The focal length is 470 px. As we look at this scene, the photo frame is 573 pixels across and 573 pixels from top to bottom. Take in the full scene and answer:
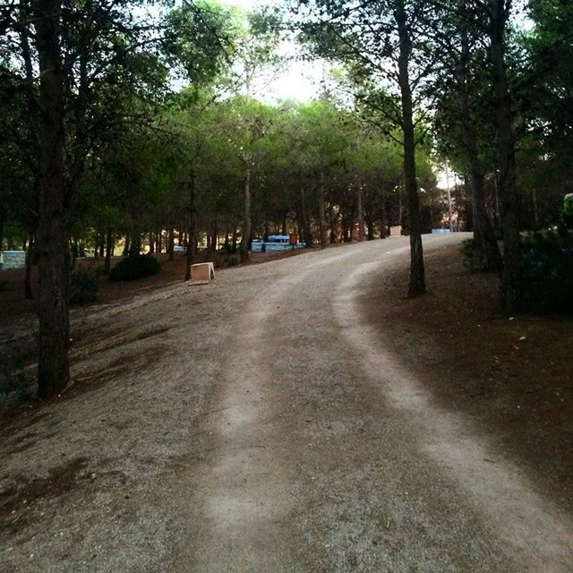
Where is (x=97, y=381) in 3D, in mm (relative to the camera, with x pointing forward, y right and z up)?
(8781, -3571, -1798)

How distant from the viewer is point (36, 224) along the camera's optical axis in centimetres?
1905

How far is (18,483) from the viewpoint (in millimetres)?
5098

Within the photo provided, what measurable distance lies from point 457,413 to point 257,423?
2.59 metres

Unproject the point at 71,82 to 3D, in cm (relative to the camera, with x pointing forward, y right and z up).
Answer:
(892, -413, 390)

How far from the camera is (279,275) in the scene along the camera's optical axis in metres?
19.3

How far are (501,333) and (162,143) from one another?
8259 mm

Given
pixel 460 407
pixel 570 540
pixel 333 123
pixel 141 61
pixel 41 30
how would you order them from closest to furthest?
1. pixel 570 540
2. pixel 460 407
3. pixel 41 30
4. pixel 141 61
5. pixel 333 123

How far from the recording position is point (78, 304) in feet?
70.0

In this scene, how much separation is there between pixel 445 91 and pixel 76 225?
17196 mm

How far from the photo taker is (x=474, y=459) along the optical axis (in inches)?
189

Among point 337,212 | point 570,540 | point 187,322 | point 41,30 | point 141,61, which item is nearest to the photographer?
point 570,540

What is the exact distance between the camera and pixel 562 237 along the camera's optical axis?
378 inches

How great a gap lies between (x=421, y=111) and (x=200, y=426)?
37.0 ft

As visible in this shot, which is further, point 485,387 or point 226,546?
point 485,387

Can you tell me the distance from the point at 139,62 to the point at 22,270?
36.3 m

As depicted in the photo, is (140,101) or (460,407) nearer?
(460,407)

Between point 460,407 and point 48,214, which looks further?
point 48,214

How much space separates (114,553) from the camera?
364cm

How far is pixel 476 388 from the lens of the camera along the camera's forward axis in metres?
6.71

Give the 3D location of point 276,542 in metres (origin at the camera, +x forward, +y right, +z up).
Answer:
(3.62, -0.08, -1.99)

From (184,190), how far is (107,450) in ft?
87.6

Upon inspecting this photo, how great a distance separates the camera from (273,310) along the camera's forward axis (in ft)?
41.6
